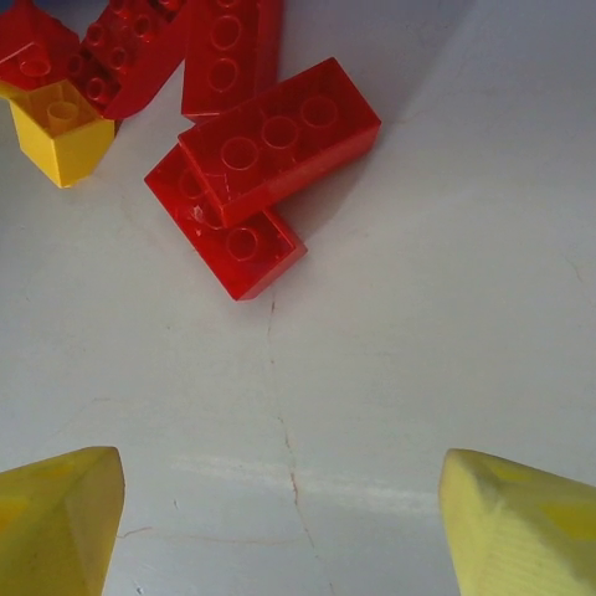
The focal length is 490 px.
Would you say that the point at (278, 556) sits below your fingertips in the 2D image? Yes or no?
Yes.

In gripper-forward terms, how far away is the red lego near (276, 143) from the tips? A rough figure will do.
Something like 11 cm.

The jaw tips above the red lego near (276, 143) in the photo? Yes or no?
No.

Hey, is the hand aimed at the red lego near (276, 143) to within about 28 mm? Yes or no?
no

